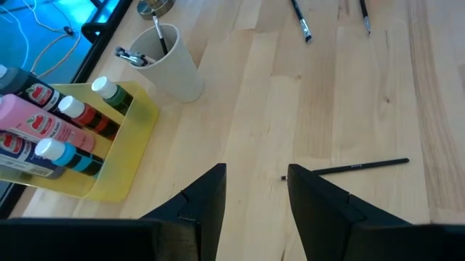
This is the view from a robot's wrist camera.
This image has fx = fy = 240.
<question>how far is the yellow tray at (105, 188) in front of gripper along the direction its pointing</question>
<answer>around 17.2 centimetres</answer>
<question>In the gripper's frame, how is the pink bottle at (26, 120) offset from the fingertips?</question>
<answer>left: 30.1 centimetres, down: 3.9 centimetres, forward: 21.3 centimetres</answer>
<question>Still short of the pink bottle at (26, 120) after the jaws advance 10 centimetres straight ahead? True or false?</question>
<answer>true</answer>
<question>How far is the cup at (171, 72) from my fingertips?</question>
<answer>around 25.9 centimetres</answer>
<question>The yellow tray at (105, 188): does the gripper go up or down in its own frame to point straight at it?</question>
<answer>down</answer>
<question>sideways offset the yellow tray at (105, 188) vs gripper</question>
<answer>left: 18.4 centimetres</answer>
